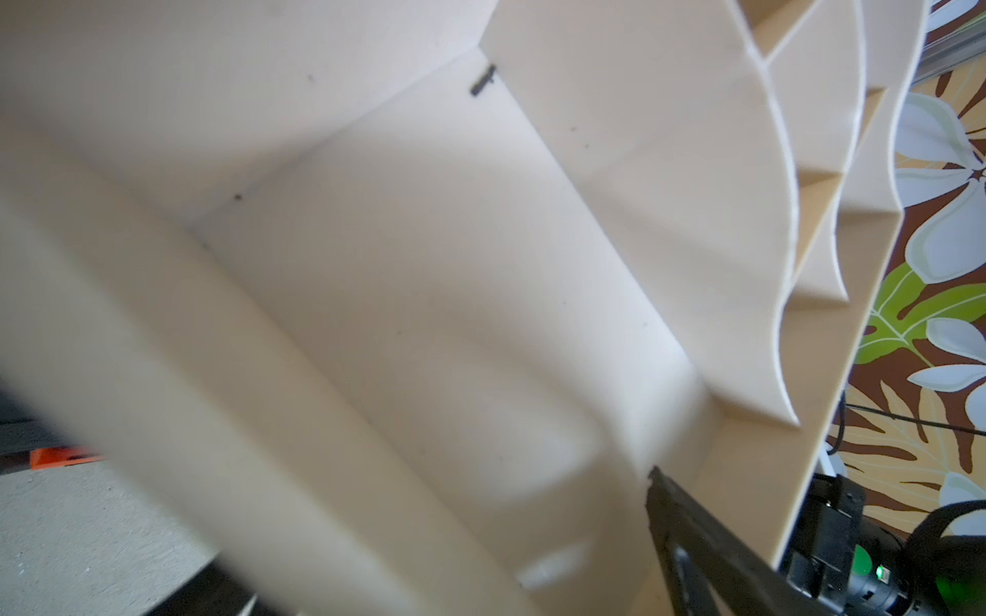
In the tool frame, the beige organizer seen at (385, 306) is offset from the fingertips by 2.4 cm left, 5.2 cm up and 0.7 cm forward.
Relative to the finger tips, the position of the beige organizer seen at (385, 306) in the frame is higher.
